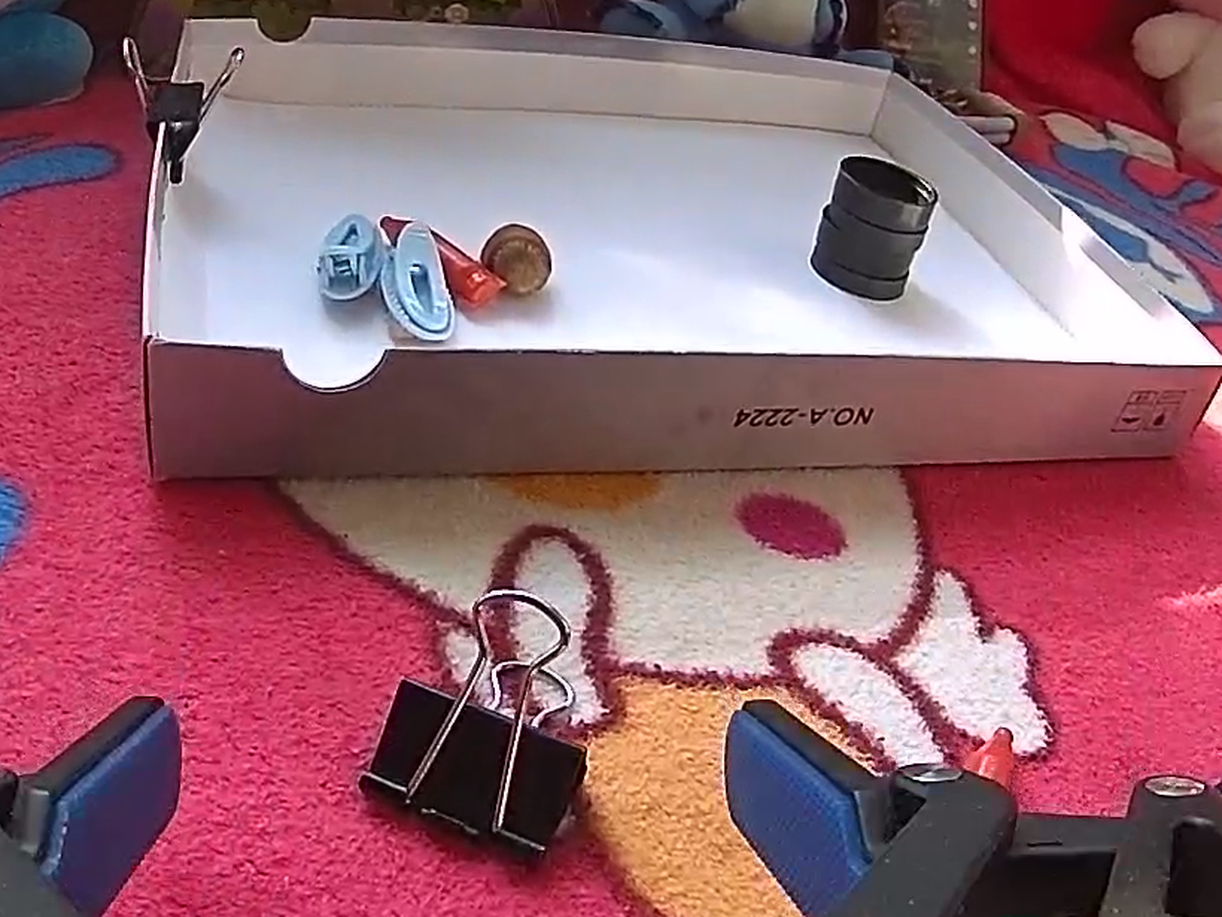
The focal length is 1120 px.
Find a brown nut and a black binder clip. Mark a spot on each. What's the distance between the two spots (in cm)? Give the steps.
Brown nut: at (520, 257), depth ≈ 29.8 cm
Black binder clip: at (462, 761), depth ≈ 17.7 cm
Gap in the image plane ≈ 10.4 cm
Depth gap = 29.8 - 17.7 = 12.1 cm
Total distance = sqrt(gap in the image plane^2 + depth gap^2) = sqrt(10.4^2 + 12.1^2) = 16.0 cm
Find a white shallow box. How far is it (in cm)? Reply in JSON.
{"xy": [578, 149], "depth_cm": 39.7}
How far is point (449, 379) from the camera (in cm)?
22.7
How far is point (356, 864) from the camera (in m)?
0.17
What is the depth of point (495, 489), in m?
0.24
